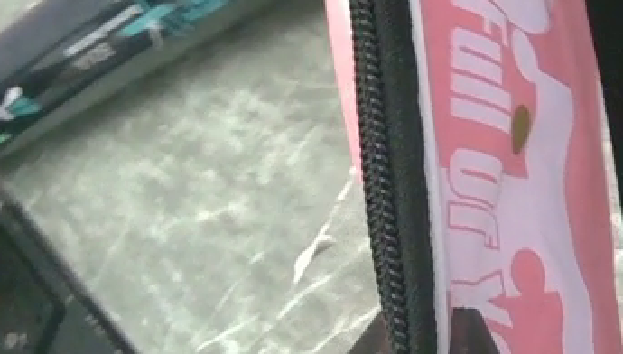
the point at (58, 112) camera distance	20.8 in
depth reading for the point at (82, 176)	21.9 in
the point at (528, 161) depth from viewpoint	5.8 in
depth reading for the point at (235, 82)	18.5 in
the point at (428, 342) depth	4.1 in
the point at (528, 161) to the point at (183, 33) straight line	12.8 in
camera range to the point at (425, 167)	4.2 in
